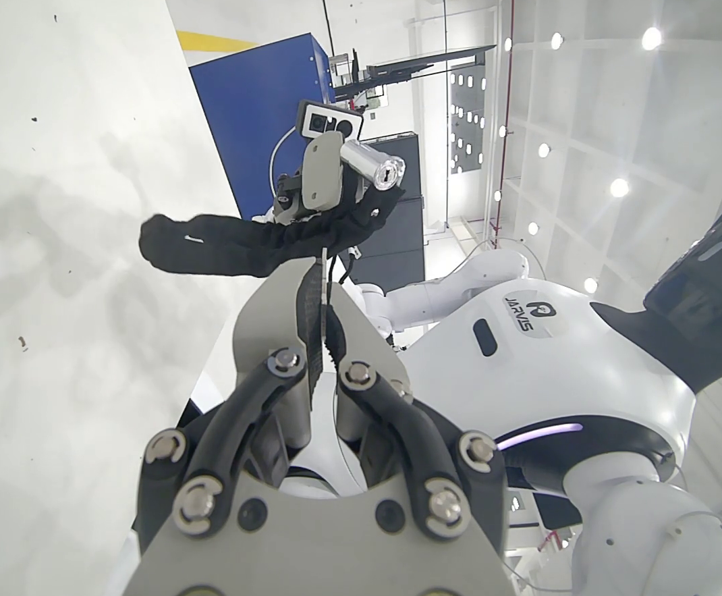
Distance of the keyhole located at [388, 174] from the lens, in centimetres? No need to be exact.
It's 22 cm away.
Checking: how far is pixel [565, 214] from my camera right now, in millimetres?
Maybe 5498 mm.
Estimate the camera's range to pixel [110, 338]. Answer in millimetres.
The camera is 303 mm from pixel [110, 338].
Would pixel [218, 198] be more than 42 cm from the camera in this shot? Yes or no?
Yes.
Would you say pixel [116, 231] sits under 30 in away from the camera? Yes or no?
Yes.
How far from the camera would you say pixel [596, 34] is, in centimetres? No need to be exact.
It's about 404 cm away.
